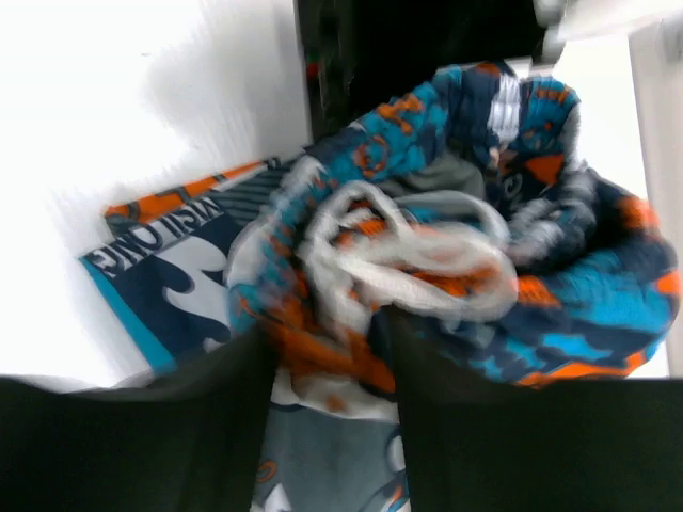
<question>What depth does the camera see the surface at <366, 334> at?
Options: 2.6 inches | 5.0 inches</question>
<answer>5.0 inches</answer>
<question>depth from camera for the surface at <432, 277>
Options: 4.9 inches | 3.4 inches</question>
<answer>4.9 inches</answer>
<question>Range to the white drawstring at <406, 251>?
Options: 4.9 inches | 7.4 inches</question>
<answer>4.9 inches</answer>
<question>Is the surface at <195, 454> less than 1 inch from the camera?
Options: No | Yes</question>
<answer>No</answer>
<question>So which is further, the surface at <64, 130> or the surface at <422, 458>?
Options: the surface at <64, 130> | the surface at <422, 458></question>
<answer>the surface at <64, 130></answer>
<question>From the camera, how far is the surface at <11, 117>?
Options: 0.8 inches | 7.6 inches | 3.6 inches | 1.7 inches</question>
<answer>7.6 inches</answer>
